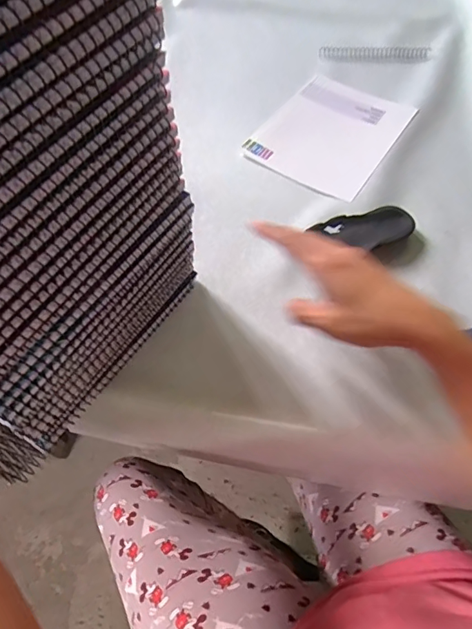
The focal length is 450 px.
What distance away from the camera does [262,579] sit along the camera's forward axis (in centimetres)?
45.1

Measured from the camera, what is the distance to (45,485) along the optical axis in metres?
1.058

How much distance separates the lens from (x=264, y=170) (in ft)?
1.670

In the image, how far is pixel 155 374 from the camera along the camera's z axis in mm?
374

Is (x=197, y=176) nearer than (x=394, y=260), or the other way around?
(x=394, y=260)

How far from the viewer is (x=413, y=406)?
0.372 m

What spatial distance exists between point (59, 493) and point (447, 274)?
99.6 centimetres

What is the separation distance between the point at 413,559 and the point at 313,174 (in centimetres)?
40.8

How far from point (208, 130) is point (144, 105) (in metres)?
0.318

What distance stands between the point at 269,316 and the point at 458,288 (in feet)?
0.616

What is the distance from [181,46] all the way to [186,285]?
0.418 m

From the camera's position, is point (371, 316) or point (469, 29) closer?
point (371, 316)

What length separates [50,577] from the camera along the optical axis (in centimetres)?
99.0

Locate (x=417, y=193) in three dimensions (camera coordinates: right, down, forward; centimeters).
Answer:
(20.1, -13.4, 49.9)

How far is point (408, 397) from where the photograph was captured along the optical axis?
374 mm

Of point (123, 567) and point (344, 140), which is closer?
point (123, 567)

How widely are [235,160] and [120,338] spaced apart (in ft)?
0.900

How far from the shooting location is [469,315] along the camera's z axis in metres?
0.420

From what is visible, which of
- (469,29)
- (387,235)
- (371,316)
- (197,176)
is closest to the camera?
(371,316)

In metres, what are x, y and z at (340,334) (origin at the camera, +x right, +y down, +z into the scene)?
(0.074, 0.014, 0.320)

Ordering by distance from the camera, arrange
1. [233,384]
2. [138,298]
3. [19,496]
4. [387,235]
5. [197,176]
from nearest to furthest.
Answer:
[138,298] → [233,384] → [387,235] → [197,176] → [19,496]

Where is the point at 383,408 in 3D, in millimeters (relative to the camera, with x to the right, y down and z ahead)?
(123, 78, 374)

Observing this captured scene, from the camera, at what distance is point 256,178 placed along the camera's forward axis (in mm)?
504
